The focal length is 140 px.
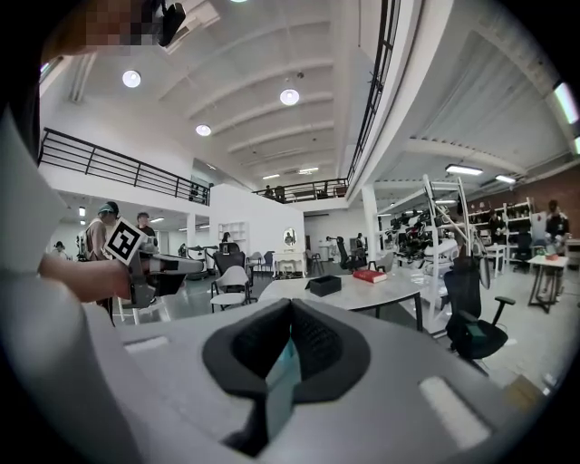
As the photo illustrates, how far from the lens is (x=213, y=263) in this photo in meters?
4.728

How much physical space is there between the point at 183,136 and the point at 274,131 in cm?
418.3

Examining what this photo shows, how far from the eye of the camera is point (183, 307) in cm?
218.0

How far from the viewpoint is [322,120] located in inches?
203.96

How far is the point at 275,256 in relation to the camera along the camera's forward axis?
13.987 ft

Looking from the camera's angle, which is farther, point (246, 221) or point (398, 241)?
point (246, 221)

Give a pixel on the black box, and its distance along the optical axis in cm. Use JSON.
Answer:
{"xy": [324, 285], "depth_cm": 87.7}

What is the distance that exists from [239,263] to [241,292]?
494mm

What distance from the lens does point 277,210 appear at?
4.720 m

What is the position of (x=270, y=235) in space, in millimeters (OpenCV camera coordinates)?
(-674, 145, 4737)

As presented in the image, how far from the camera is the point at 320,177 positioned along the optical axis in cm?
906.1

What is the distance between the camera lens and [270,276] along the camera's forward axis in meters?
4.214

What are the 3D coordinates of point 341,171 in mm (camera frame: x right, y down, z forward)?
(3111, -3599, 7650)

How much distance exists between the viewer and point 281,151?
730.9cm

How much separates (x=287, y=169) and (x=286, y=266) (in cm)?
717.0

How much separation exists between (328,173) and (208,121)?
7721 mm

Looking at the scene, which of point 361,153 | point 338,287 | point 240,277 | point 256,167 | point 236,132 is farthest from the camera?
point 256,167

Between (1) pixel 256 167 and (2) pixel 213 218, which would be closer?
(2) pixel 213 218
